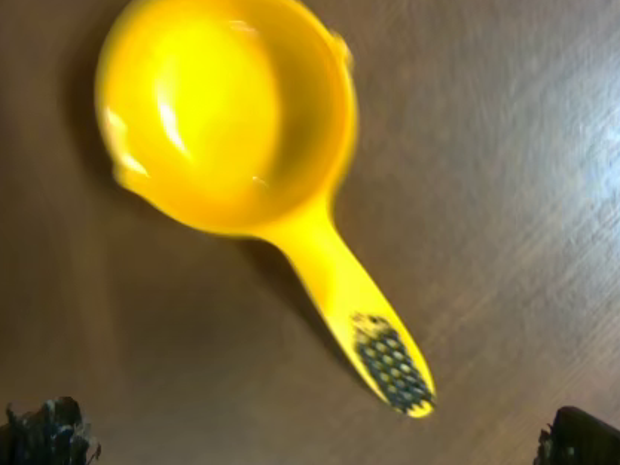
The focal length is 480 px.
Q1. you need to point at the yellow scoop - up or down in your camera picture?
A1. Up, in the image.

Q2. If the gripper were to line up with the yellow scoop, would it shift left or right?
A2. Left!

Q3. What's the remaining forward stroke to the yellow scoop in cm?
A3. Approx. 8.6 cm.

